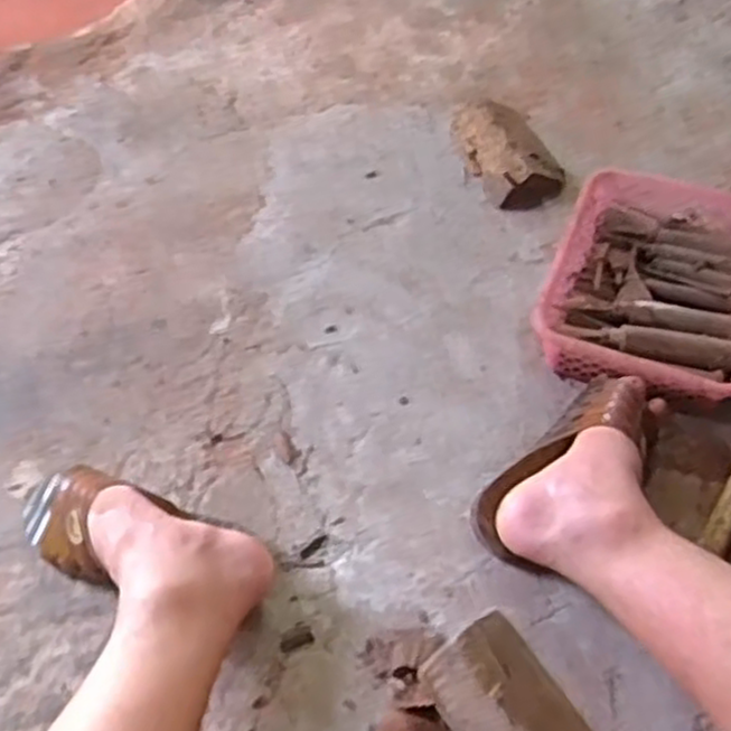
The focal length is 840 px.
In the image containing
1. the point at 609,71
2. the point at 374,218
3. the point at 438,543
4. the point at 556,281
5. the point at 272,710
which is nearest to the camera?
the point at 272,710

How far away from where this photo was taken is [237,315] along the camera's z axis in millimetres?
1016

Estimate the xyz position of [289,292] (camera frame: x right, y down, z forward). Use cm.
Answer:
(-9.1, -8.8, 100.7)

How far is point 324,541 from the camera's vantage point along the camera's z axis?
81.9 centimetres

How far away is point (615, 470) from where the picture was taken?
2.379 ft

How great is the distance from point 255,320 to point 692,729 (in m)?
0.608

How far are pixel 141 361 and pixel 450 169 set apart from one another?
488mm

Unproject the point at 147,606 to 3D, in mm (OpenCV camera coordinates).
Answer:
(-171, 187, 687)

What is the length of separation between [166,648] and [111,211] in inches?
26.39

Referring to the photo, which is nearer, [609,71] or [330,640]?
[330,640]

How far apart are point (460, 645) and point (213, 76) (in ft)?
3.694

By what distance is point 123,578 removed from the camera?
0.715 meters

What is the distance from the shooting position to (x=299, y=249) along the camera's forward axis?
3.468 ft

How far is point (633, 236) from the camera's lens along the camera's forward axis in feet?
3.335

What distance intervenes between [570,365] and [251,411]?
1.133 feet

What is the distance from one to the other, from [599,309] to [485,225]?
23.4cm

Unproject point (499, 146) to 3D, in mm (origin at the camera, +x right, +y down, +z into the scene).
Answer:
(181, -296, 1108)

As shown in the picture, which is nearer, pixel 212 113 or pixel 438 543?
pixel 438 543

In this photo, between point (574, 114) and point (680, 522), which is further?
point (574, 114)

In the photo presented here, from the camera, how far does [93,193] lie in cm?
117.0

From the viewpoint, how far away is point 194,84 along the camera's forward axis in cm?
130.4

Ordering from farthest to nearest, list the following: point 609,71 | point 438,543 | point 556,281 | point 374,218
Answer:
point 609,71
point 374,218
point 556,281
point 438,543

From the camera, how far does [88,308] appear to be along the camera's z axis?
103.9 cm
